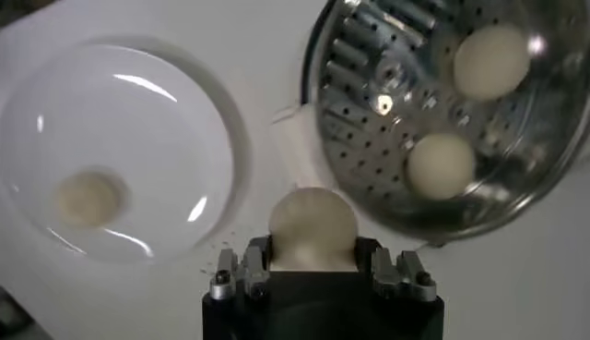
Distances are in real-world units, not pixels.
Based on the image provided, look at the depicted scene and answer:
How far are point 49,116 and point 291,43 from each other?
36.2 centimetres

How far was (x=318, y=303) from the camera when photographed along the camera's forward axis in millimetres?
141

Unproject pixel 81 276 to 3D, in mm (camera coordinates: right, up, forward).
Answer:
(-356, -173, 491)

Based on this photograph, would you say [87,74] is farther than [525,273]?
No

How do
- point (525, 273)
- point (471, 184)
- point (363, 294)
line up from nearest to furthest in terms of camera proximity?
point (363, 294)
point (471, 184)
point (525, 273)

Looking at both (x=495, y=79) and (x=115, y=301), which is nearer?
(x=495, y=79)

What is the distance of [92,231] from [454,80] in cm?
55.8

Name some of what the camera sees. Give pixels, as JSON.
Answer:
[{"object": "held baozi", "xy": [312, 226]}]

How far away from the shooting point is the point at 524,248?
566 mm

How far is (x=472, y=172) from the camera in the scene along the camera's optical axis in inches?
13.39

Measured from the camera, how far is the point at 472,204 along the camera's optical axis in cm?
34.2

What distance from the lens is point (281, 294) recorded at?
5.87 inches

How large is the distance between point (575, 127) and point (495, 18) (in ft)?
0.47

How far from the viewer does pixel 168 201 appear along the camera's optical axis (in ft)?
1.57

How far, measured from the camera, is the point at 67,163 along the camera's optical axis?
0.44 meters

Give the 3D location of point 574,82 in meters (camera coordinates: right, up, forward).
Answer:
(0.283, 0.090, 0.307)

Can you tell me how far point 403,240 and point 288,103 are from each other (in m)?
0.33

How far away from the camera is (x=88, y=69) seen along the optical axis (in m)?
0.41
